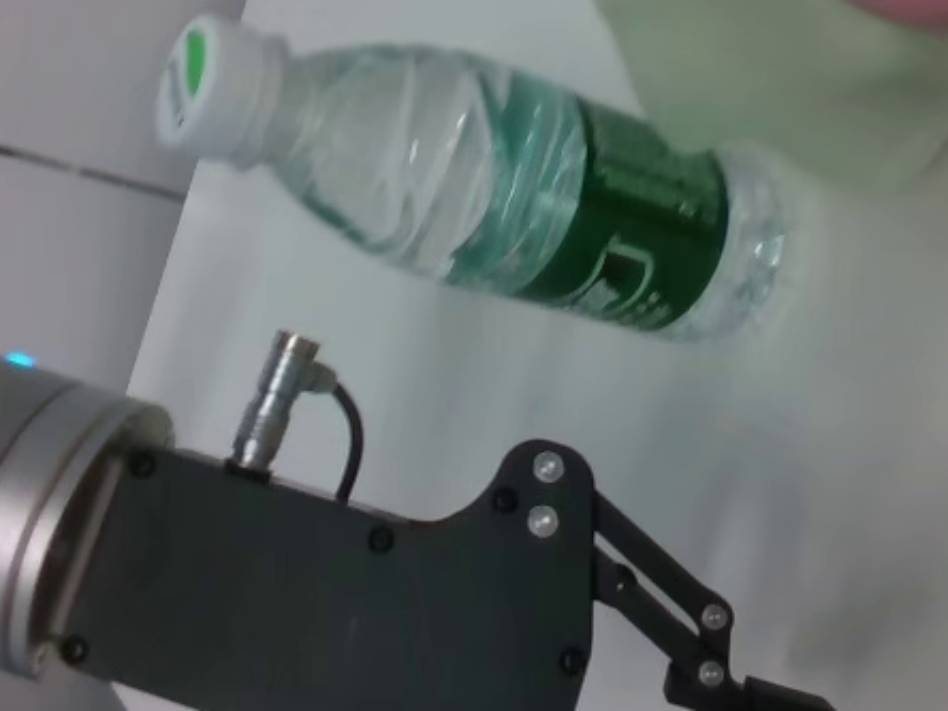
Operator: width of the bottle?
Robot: 0.057 m
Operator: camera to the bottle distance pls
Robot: 0.321 m
